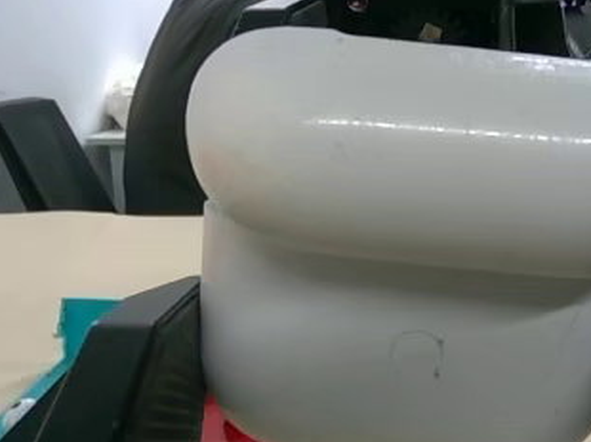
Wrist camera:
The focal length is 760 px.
Camera distance of the white case located at (433, 271) in meters?
0.082 metres

Camera distance of the point at (355, 136) in meters?
0.074 metres

Camera distance of the point at (353, 199) in meters?
0.075 metres

Camera distance of the point at (283, 218) in meters?
0.077 metres

